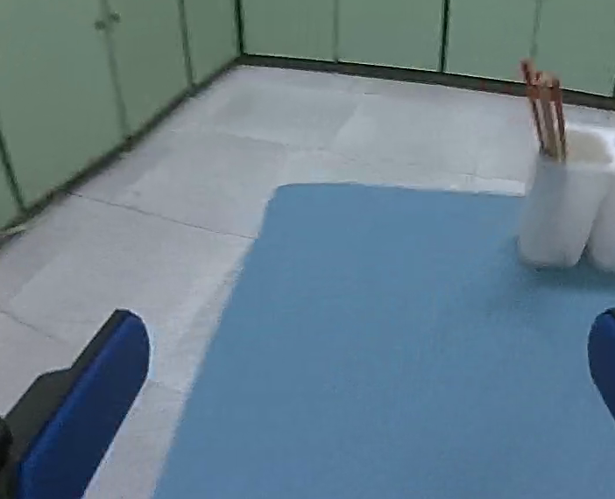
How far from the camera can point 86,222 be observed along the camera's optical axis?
1.47 meters

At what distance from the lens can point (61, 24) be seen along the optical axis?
1.35 meters

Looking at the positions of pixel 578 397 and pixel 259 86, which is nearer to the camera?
pixel 578 397

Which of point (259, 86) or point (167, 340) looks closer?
point (167, 340)

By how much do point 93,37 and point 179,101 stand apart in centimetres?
64.5

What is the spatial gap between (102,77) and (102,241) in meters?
0.56

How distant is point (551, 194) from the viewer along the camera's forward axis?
17.39 inches

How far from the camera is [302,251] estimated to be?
54.1cm

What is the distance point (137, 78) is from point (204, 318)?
100.7 cm

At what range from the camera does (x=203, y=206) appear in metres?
1.52

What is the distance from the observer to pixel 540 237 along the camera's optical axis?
47.9 cm

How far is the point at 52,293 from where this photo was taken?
1.24 metres

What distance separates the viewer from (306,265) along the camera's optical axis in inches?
20.67

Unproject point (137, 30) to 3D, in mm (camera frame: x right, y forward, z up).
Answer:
(-604, 1678, 728)

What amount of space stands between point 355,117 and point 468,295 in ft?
5.06

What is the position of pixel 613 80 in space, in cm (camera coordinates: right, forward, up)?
(122.7, 183.4, 65.2)

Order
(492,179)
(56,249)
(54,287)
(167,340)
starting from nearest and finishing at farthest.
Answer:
(167,340)
(54,287)
(56,249)
(492,179)

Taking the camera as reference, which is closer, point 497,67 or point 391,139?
point 391,139

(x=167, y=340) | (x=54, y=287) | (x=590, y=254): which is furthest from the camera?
(x=54, y=287)

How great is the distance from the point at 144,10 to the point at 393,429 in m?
1.73

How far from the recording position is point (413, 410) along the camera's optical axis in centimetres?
38.8

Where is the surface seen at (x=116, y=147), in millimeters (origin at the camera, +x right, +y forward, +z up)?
(-661, 1742, 329)

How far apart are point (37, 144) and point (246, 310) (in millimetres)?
1235
